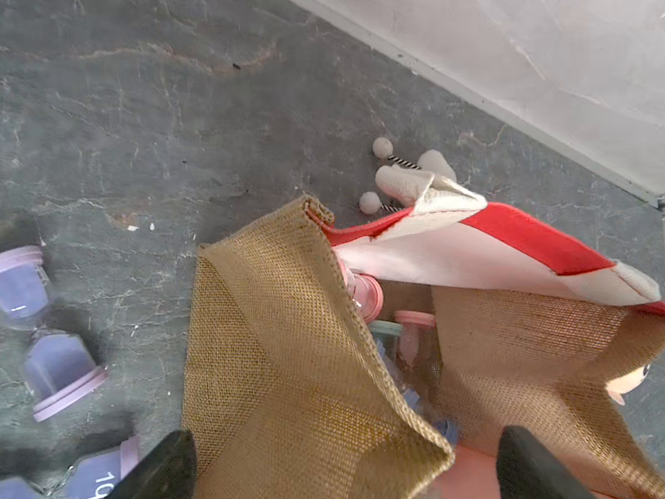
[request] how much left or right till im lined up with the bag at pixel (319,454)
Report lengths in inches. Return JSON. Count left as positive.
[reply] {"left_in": 0.5}
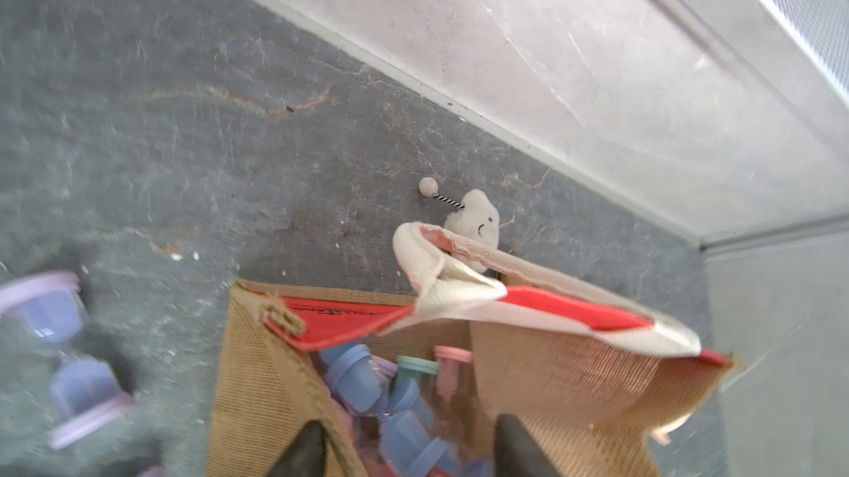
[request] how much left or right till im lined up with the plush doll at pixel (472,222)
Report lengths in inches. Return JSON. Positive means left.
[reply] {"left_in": -2.8}
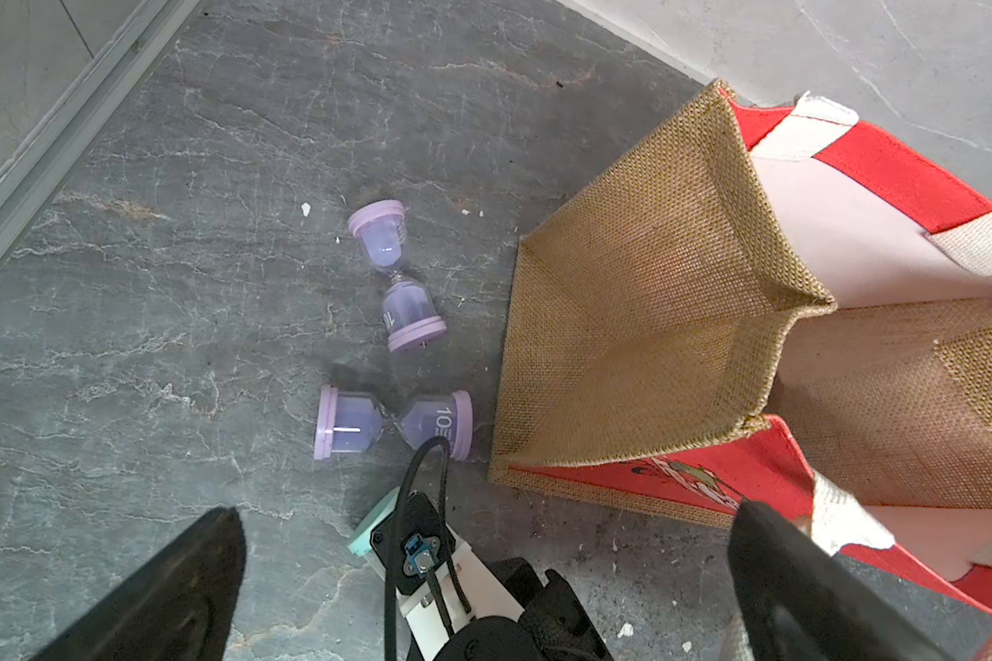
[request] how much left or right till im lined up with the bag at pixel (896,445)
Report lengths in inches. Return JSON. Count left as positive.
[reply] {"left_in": -9.6}
